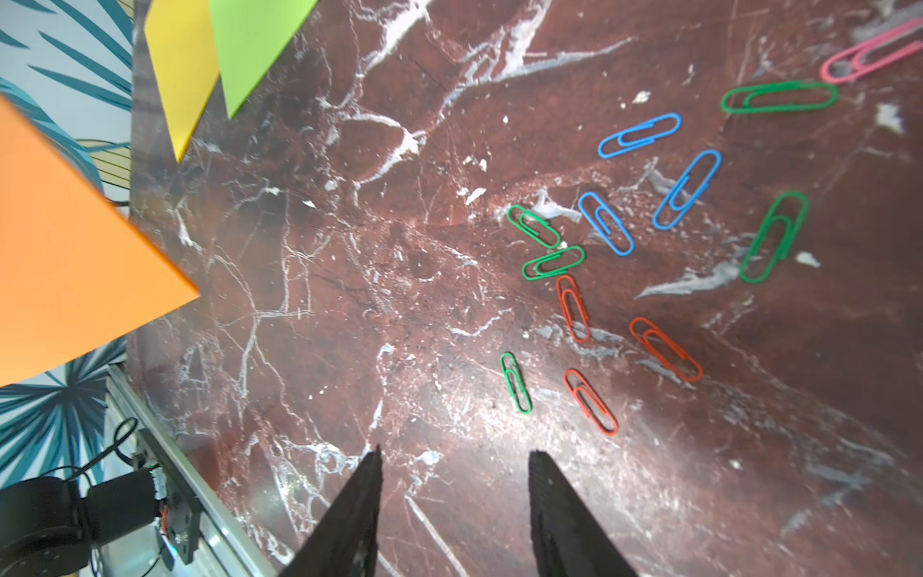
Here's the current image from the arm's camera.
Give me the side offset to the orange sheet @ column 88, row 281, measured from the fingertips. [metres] Something like 0.175 metres left.
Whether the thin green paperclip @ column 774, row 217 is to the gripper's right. yes
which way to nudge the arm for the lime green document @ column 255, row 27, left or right Should be left.
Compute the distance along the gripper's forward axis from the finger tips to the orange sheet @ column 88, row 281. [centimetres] I'd say 7.4 centimetres.
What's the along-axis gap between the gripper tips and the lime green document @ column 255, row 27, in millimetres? 281 millimetres more.
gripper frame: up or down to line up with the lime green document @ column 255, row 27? Move the gripper up.
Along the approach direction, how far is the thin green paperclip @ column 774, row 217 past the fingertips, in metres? Around 0.042 metres forward.
